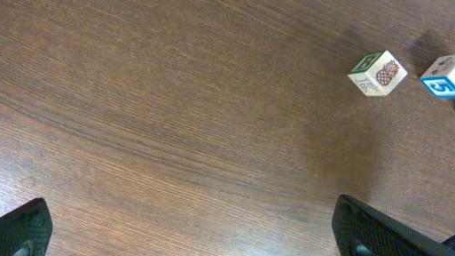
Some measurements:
Question: Nudge the pineapple-printed cube located at (377, 75) a little rightward in the picture: are the pale cube located at (448, 78) and the pineapple-printed cube located at (377, 75) then closer together or further apart?
Answer: Closer together.

Question: If a hook dragged the pale cube located at (448, 78) horizontally until it lined up with the picture's centre, would it move right or left?
Answer: Left.

